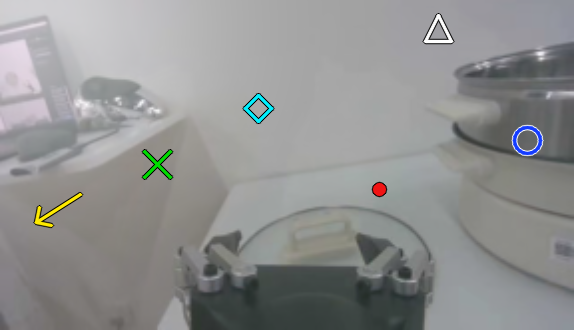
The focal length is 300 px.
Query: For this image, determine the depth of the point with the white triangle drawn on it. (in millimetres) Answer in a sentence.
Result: The point with the white triangle drawn on it appears at a camera distance of 610 mm.
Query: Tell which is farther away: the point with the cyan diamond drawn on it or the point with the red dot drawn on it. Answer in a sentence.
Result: Of the point with the cyan diamond drawn on it and the point with the red dot drawn on it, the one sitting further away is the point with the cyan diamond drawn on it.
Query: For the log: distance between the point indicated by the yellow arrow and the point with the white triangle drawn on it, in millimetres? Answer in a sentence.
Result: The segment joining the point indicated by the yellow arrow and the point with the white triangle drawn on it has a length of 1126 mm.
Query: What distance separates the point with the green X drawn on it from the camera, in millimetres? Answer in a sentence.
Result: From the lens, the point with the green X drawn on it is about 744 mm away.
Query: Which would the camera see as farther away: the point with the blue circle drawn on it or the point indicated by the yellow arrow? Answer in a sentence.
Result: Of the two, the point with the blue circle drawn on it and the point indicated by the yellow arrow, the farther is the point indicated by the yellow arrow.
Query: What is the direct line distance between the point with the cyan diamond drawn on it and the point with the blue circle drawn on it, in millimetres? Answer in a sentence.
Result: The estimated distance from the point with the blue circle drawn on it to the point with the cyan diamond drawn on it is 516 mm.
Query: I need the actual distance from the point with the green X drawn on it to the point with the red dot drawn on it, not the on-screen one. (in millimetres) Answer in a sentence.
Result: The Euclidean distance from the point with the green X drawn on it to the point with the red dot drawn on it measures 538 mm.
